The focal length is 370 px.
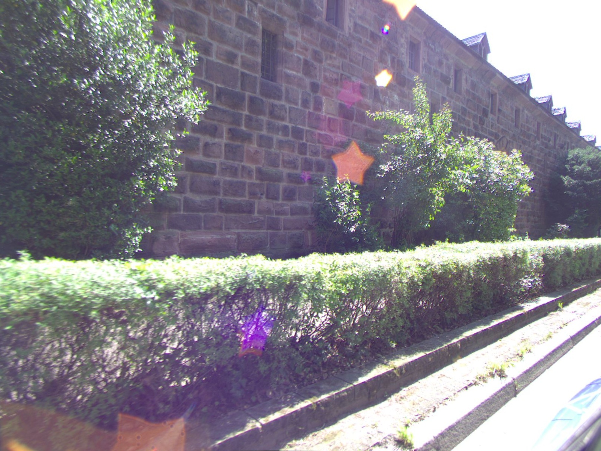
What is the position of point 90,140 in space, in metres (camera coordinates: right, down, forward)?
(-2.84, -1.10, 4.86)

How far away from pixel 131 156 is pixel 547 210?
2922 centimetres

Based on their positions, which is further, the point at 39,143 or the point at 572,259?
the point at 572,259

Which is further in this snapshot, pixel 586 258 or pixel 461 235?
pixel 461 235

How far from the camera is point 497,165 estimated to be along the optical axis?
15.3m

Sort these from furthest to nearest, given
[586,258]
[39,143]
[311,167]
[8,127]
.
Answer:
[311,167] → [586,258] → [39,143] → [8,127]

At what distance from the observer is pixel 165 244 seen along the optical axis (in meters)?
7.47

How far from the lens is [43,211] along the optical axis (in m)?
4.60

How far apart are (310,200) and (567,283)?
5936 millimetres

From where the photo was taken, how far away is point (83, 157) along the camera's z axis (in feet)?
15.9

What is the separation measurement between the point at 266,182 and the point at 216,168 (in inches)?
58.5

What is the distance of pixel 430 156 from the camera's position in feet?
34.1

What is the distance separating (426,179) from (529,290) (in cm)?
468

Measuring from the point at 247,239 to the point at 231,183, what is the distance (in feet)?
4.38

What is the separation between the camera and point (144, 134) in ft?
18.8

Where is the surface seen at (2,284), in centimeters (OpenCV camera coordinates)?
(-468, 89, 556)

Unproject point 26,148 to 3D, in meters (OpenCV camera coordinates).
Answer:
(-3.49, -0.94, 4.52)

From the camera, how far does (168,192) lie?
244 inches

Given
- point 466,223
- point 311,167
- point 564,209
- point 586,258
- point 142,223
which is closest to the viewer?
point 142,223

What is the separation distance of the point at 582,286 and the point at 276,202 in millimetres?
6546

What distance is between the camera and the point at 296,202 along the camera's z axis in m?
10.1

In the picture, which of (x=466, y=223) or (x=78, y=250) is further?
(x=466, y=223)

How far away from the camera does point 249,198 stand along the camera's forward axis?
8.97 meters
